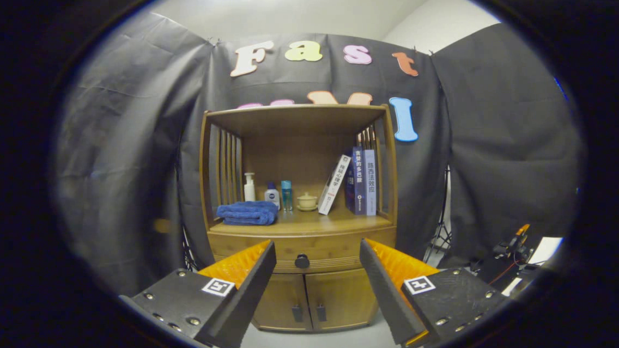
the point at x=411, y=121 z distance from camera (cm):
89.5
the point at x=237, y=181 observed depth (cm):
74.4
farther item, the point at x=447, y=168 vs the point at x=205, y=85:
point at x=447, y=168
